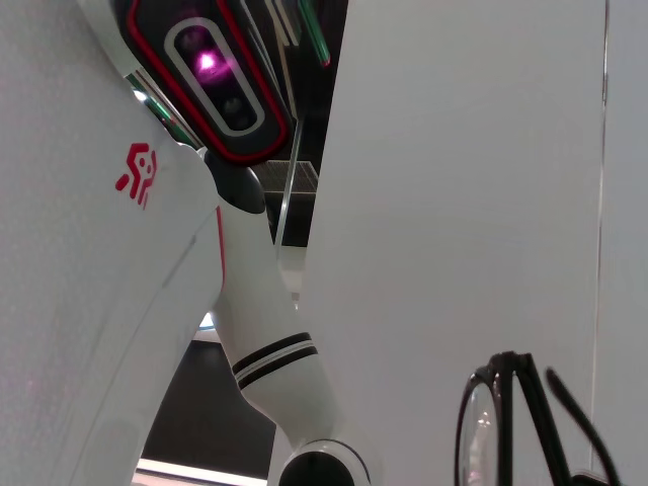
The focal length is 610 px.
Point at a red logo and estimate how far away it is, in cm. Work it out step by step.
Pixel: (147, 164)
Opposite edges: (130, 196), (146, 144)
Span in pixels = √((146 - 130)² + (196 - 144)²) = 54 px
Real span ≈ 2.5 cm
Depth = focal length × real span / span in pixels = 610 × 2.5 / 54 = 28.2 cm
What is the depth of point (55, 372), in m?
0.256
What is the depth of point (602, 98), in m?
0.774
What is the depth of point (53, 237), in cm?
24.2
